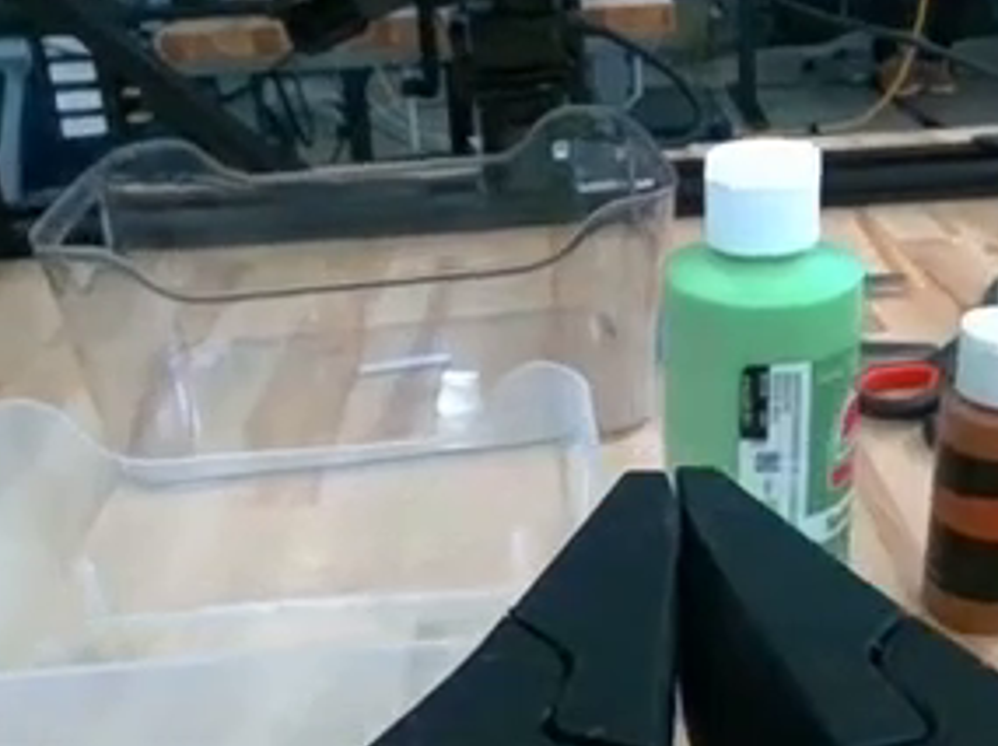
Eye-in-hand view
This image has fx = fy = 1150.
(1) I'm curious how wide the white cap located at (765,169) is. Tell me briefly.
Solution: Looks like 2.6 cm.
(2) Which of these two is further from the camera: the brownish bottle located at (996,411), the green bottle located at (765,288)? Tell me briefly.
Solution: The brownish bottle.
